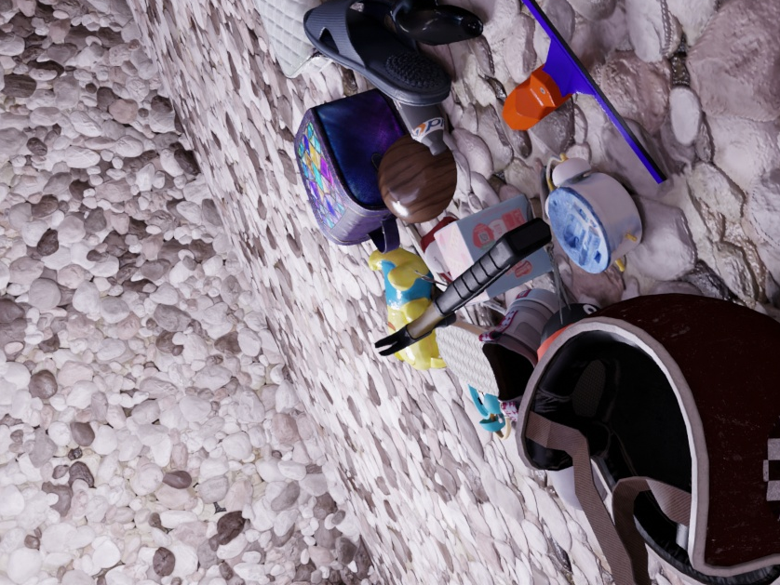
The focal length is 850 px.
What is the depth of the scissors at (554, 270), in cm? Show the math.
Opposite edges: (551, 157), (560, 322)
Physical span across the line of sight ≈ 17.3 cm
Span in pixels = √((560 − 551)² + (322 − 157)²) = 165 px
Depth = focal length × physical span ÷ span in pixels = 850 × 17.3 ÷ 165 = 89.1 cm
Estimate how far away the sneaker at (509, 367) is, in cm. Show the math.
Opposite edges: (587, 303), (569, 507)
Physical span across the line of sight ≈ 22.8 cm
Span in pixels = √((587 − 569)² + (507 − 303)²) = 205 px
Depth = focal length × physical span ÷ span in pixels = 850 × 22.8 ÷ 205 = 94.5 cm
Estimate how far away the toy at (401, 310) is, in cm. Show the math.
Opposite edges: (394, 249), (429, 369)
Physical span across the line of sight ≈ 19.7 cm
Span in pixels = √((429 − 394)² + (369 − 249)²) = 125 px
Depth = focal length × physical span ÷ span in pixels = 850 × 19.7 ÷ 125 = 134.0 cm
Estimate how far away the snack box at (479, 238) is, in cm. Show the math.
Opposite edges: (425, 260), (535, 217)
Physical span across the line of sight ≈ 13.5 cm
Span in pixels = √((535 − 425)² + (260 − 217)²) = 118 px
Depth = focal length × physical span ÷ span in pixels = 850 × 13.5 ÷ 118 = 97.2 cm
